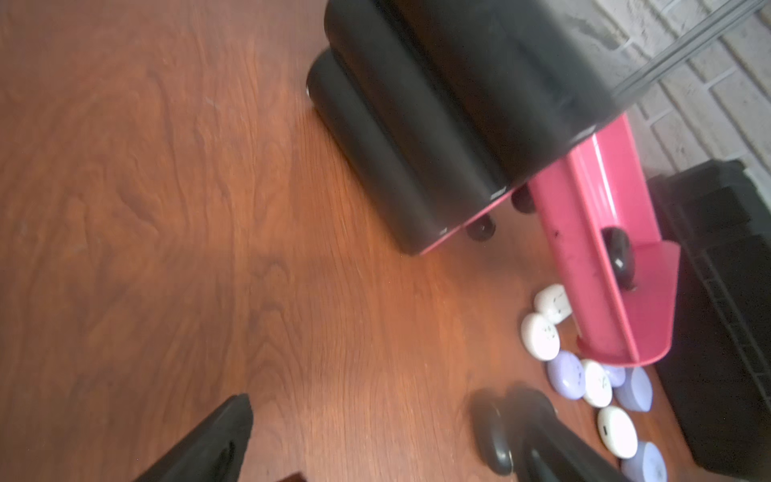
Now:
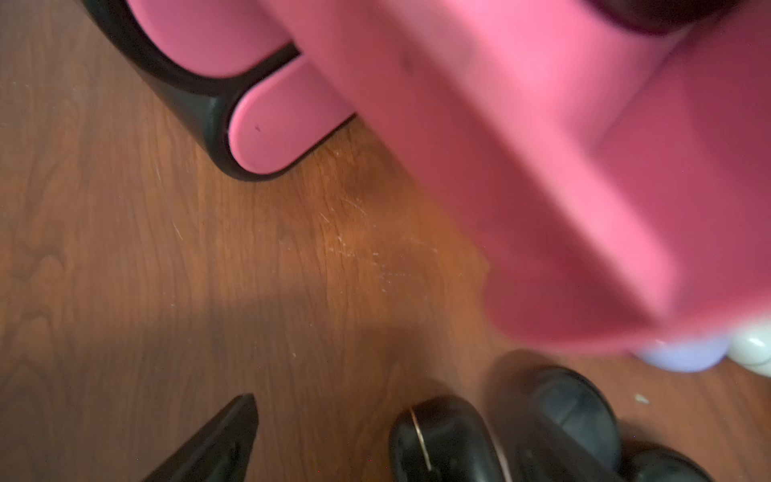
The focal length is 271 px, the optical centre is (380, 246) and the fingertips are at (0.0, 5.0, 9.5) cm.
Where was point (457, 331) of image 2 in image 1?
[494, 366]
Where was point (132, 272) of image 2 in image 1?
[334, 293]
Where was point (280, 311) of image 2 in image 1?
[418, 338]
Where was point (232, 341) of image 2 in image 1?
[395, 351]
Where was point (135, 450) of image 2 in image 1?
[347, 412]
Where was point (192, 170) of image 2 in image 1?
[365, 232]
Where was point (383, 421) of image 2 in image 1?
[467, 409]
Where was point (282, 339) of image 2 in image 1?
[420, 355]
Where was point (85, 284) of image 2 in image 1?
[304, 292]
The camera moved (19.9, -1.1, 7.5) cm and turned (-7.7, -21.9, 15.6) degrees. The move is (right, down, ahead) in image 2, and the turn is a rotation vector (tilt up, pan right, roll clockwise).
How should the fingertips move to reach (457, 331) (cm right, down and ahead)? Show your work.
In image 1: (494, 366)
Lens distortion: small
With the camera's turn undone = (494, 366) rotated by (7.7, 21.9, -15.6) degrees = (671, 295)
Parallax in x = 671 − 457 = 214 px
Pixels from centre = 671 − 380 = 291 px
Depth = (focal length × move right − pixels from centre × move ahead) ÷ parallax = (271 × 19.9 − 291 × 7.5) ÷ 214 = (5392.9 − 2182.5) ÷ 214 = 3210.4 ÷ 214 = 15.0 cm
Right of the camera ≈ 4.3 cm
Down from the camera ≈ 4.4 cm
From the fingertips = (right, down, depth) − fingertips = (4.3, 4.4, 15.0) − (0.0, 5.0, 9.5) = (4.3, -0.6, 5.5) cm
If I closed now, would that point be between the fingertips? no
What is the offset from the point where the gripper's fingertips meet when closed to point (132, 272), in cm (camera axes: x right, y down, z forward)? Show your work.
In image 1: (334, 293)
Lens distortion: small
With the camera's turn undone = (334, 293) rotated by (7.7, 21.9, -15.6) degrees = (447, 253)
Parallax in x = 447 − 132 = 315 px
Pixels from centre = 447 − 380 = 67 px
Depth = (focal length × move right − pixels from centre × move ahead) ÷ parallax = (271 × 19.9 − 67 × 7.5) ÷ 315 = (5392.9 − 502.5) ÷ 315 = 4890.4 ÷ 315 = 15.5 cm
Right of the camera = (x − centre x) × depth ÷ focal length = (132 − 380) × 15.5 ÷ 271 = -14.2 cm
Down from the camera = (y − centre y) × depth ÷ focal length = (272 − 246) × 15.5 ÷ 271 = 1.5 cm
From the fingertips = (right, down, depth) − fingertips = (-14.2, 1.5, 15.5) − (0.0, 5.0, 9.5) = (-14.2, -3.5, 6.0) cm
If I closed now, would that point be between the fingertips? no
